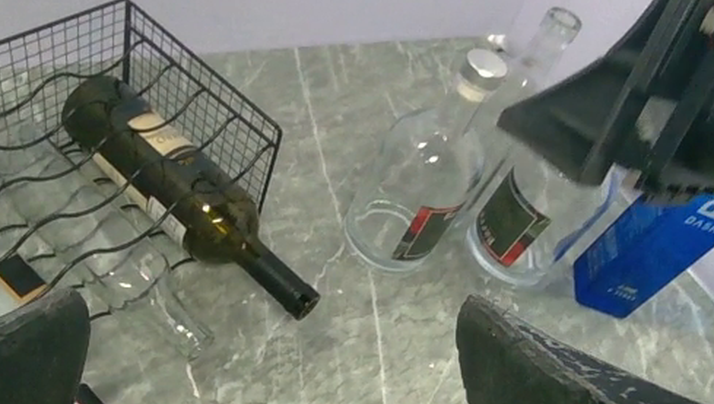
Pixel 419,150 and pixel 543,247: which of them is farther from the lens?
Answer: pixel 543,247
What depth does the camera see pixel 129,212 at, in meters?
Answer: 0.567m
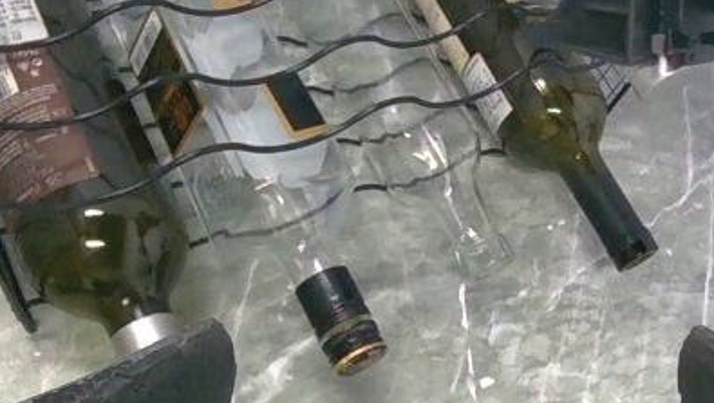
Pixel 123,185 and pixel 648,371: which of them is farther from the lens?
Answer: pixel 648,371
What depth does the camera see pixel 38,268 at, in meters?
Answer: 0.372m
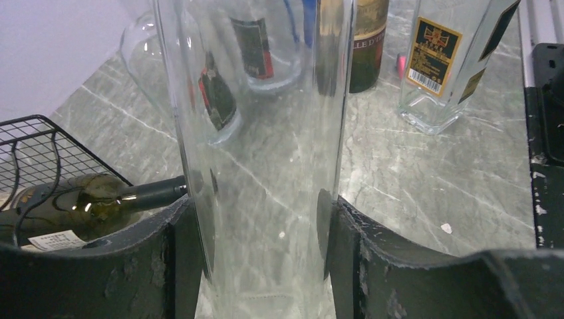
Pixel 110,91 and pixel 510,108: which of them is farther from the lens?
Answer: pixel 110,91
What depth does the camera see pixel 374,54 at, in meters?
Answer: 0.359m
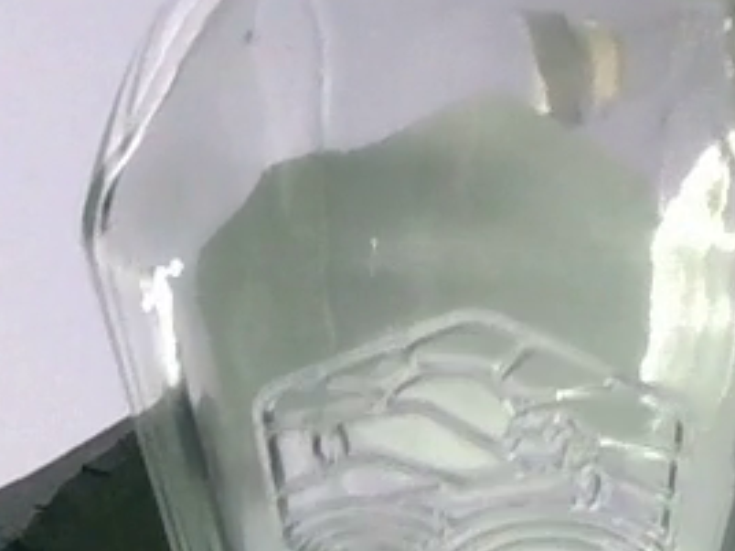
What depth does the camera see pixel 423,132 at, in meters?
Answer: 0.094m
